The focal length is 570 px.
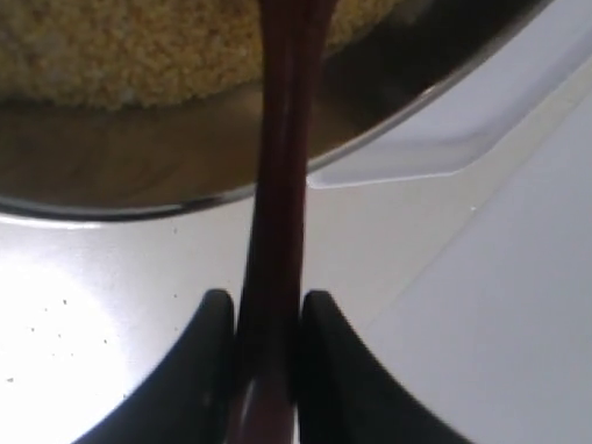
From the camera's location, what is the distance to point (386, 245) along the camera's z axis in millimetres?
517

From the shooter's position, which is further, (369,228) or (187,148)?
(369,228)

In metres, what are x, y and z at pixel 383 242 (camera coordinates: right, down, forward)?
(0.075, 0.017, 0.500)

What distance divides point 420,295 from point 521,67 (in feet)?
1.408

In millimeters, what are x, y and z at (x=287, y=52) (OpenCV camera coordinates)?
(-1, -29, 97)

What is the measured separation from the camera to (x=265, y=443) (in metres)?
0.109

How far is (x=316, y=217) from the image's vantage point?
0.356 m

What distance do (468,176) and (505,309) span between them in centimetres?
20.2

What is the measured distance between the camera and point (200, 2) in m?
0.099

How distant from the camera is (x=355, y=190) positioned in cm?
35.2

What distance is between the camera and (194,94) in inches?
4.51

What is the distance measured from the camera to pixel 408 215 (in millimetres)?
475

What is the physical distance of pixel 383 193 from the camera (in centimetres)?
39.1

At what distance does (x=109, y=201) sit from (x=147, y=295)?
22.0cm

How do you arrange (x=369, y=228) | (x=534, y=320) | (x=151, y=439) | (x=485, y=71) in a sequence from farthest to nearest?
(x=534, y=320)
(x=369, y=228)
(x=485, y=71)
(x=151, y=439)

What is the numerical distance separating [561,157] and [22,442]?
18.31 inches

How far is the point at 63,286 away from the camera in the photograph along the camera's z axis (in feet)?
0.808

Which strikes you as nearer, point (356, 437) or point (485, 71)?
point (356, 437)

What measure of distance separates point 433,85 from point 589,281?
18.00 inches

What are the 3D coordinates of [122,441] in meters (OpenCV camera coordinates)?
(-0.020, 0.025, 0.068)

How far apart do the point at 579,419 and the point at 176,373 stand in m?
0.591

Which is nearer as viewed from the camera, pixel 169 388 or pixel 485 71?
pixel 169 388

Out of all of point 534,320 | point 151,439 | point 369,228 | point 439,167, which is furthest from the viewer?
point 534,320
